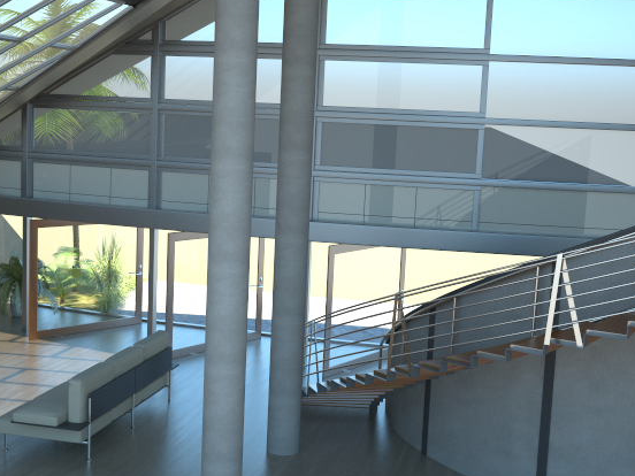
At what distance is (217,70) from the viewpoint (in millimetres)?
8856

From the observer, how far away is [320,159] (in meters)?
15.2

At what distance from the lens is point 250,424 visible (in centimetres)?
1264

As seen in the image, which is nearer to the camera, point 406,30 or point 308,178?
point 308,178

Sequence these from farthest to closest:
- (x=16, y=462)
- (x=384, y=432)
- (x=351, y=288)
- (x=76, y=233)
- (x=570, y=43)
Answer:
1. (x=76, y=233)
2. (x=351, y=288)
3. (x=570, y=43)
4. (x=384, y=432)
5. (x=16, y=462)

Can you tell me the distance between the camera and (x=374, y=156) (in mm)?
15024

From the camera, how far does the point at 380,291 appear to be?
52.9 feet

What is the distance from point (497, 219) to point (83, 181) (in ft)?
21.6

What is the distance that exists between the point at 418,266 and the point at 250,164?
59.0 ft

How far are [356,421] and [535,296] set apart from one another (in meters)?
3.68

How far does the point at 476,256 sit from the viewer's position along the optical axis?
94.8ft

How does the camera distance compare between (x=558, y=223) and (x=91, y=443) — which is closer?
(x=91, y=443)

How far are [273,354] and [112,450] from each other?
2.12 m

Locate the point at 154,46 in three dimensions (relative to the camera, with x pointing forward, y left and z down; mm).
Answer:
(15641, 2498, -2937)

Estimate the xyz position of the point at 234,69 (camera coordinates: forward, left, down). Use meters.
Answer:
(8.80, 0.72, -1.45)

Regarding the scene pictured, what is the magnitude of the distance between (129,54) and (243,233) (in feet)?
25.4

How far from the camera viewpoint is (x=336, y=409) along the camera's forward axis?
1345 centimetres

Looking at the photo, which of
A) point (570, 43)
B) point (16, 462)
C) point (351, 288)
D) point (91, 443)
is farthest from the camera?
point (351, 288)

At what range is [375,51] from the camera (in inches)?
582

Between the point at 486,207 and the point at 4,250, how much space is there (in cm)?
971

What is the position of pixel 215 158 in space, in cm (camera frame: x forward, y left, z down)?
(894, 89, -70)

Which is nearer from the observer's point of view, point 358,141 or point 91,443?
point 91,443

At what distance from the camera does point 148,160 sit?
15879 millimetres
